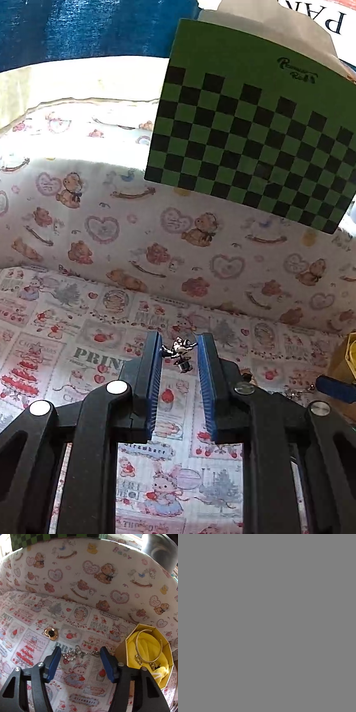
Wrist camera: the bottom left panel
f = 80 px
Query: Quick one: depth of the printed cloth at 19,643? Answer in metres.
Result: 0.108 metres.
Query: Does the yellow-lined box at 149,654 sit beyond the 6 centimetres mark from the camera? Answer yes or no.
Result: Yes.
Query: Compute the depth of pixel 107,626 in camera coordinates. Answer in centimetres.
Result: 16.0 centimetres.
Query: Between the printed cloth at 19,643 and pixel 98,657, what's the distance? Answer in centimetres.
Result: 13.9 centimetres.
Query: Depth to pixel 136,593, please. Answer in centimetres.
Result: 12.5 centimetres.
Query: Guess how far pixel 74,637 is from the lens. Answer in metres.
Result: 0.138 metres.
